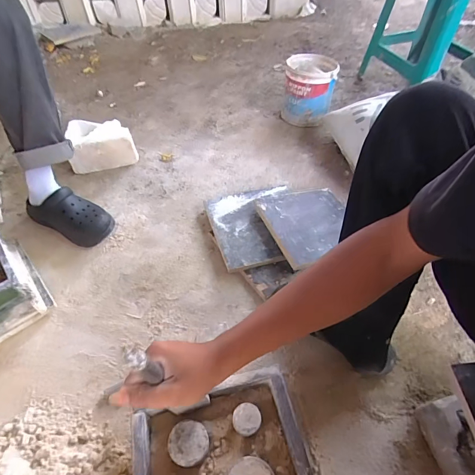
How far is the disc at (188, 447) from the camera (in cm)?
50.5
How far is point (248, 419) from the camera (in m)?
0.504
